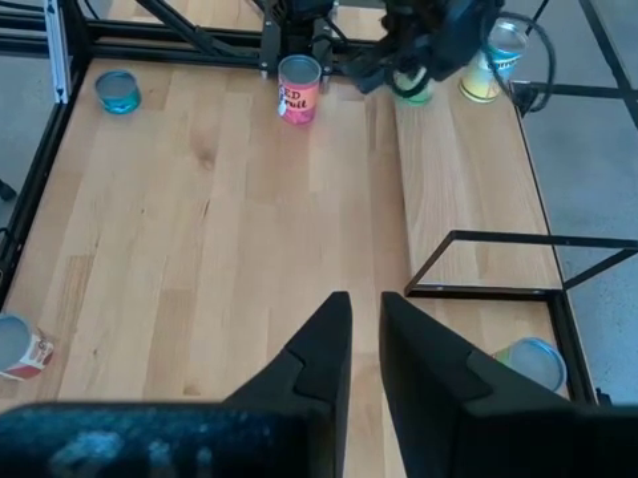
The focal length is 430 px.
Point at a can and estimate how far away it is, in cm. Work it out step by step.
Position in the image: (8, 349)
Opposite edges: (3, 375), (15, 317)
Size in the image = √((15 − 3)² + (375 − 317)²) = 59 px
True size ≈ 6.2 cm
Distance = focal length × true size / size in the image = 430 × 6.2 / 59 = 45.2 cm
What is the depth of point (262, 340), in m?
0.54
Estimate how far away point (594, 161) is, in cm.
187.2
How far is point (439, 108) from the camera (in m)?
0.69
